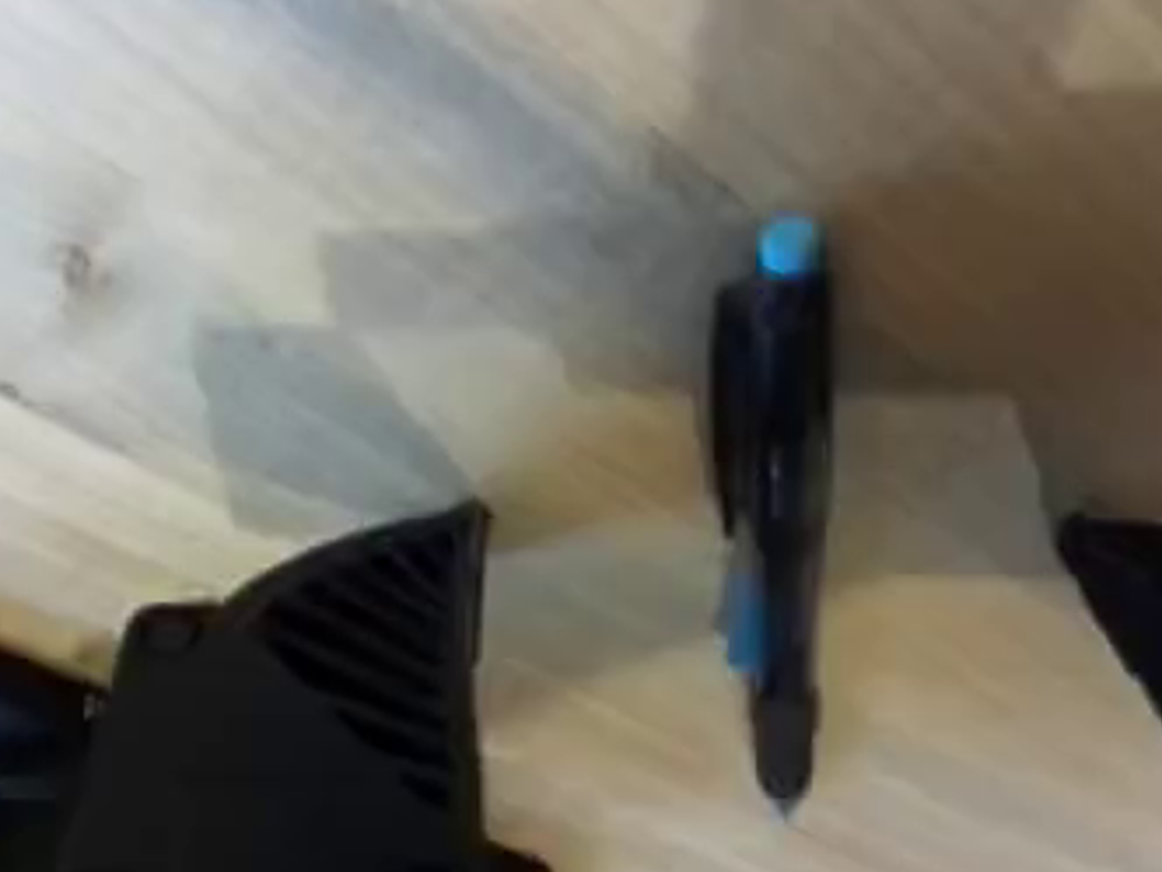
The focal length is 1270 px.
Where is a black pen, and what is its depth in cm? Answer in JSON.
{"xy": [775, 513], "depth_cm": 18.0}
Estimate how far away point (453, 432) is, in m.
0.19
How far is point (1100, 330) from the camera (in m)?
0.17
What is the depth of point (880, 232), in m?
0.16
